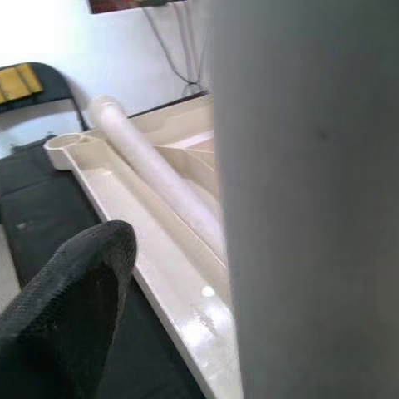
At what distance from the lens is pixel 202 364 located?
0.206m

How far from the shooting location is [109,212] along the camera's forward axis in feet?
1.176

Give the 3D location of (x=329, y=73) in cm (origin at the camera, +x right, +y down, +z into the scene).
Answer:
(1.6, -1.5, 4.0)

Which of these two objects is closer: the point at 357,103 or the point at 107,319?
the point at 357,103

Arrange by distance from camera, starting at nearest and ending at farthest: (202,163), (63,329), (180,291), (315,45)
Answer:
(315,45), (63,329), (180,291), (202,163)

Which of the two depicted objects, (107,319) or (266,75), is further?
(107,319)

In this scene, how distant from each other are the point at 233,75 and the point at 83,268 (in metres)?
0.049

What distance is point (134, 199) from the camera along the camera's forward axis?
37.1 cm

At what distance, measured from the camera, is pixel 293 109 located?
0.141 feet

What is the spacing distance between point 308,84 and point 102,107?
0.462 meters

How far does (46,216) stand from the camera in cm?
38.7

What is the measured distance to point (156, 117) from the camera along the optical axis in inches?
20.65

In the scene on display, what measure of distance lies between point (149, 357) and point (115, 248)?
0.533 feet

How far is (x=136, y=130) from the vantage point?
0.435 meters

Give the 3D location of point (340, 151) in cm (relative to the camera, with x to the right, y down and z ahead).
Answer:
(1.9, -0.6, 4.4)

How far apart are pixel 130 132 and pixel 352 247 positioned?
40.5 centimetres

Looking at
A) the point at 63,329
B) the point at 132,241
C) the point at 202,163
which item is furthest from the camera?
the point at 202,163

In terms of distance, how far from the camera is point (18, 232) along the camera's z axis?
14.49 inches

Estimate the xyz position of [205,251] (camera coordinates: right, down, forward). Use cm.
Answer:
(0.5, 4.2, 27.5)

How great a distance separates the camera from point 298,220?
1.96 inches

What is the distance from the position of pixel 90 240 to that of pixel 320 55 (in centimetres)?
6.1

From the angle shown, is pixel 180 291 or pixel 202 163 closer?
pixel 180 291

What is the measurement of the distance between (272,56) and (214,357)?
204 mm
